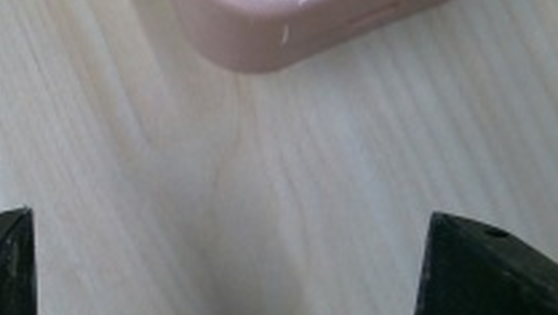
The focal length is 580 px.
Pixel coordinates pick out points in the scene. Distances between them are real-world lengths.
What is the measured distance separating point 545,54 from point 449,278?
100 millimetres

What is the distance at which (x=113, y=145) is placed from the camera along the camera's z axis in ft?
0.496

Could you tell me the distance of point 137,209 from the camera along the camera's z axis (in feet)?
0.490

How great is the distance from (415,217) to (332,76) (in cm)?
4.3

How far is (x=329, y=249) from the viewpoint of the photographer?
155 millimetres

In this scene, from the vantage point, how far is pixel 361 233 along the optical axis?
157 mm

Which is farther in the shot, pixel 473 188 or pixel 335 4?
pixel 473 188

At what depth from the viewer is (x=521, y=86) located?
16.9 cm

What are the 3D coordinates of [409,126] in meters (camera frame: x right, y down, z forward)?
(0.033, -0.008, 0.163)

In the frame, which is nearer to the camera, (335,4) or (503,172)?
(335,4)

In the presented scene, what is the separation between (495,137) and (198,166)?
78 millimetres

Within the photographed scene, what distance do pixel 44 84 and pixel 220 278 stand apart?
0.233ft

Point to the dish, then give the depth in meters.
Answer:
(300, 9), 0.129 meters

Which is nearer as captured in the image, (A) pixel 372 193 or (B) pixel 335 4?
(B) pixel 335 4

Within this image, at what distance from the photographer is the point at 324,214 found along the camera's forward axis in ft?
0.512

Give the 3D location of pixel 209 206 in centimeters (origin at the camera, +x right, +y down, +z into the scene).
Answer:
(-1.8, 1.3, 15.2)

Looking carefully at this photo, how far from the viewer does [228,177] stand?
0.506ft

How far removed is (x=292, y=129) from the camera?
159 millimetres
